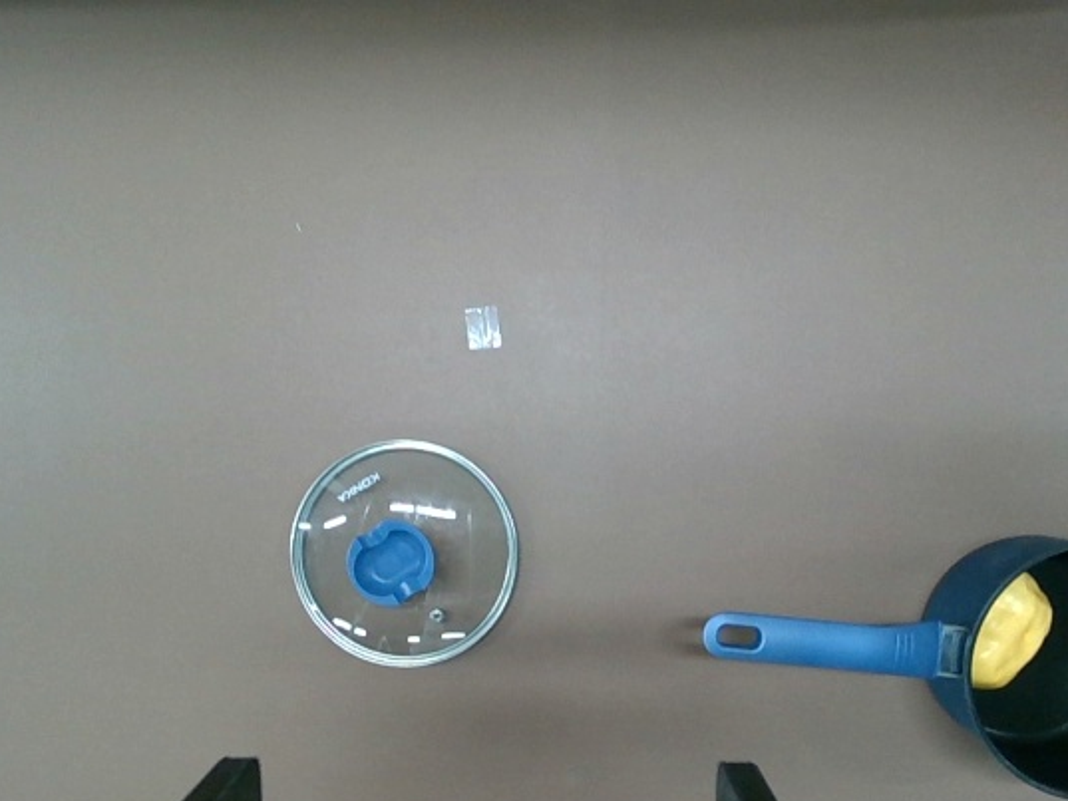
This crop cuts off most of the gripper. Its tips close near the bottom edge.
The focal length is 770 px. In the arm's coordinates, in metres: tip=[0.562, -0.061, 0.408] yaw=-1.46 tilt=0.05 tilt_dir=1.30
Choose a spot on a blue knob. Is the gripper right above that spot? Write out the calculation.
Blue knob: pixel (390, 557)
Where the gripper would land: (553, 528)
Error right in the picture ≈ -0.116 m
Error up in the picture ≈ -0.015 m
Picture right, in the arm's axes = (cos(yaw), sin(yaw)) = (cos(-1.46), sin(-1.46)) = (0.111, -0.994)
Picture up, in the arm's axes = (-sin(yaw), cos(yaw)) = (0.994, 0.111)
Move = error right · picture right + error up · picture up = -0.116 · (0.111, -0.994) + (-0.015) · (0.994, 0.111) = (-0.028, 0.114) m
Goal = tip + move = (0.562, -0.061) + (-0.028, 0.114) = (0.534, 0.053) m
Length of the move = √((-0.028)² + 0.114²) = 0.117 m
Lined up (within 0.02 m)? 0.117 ≥ 0.02, so no
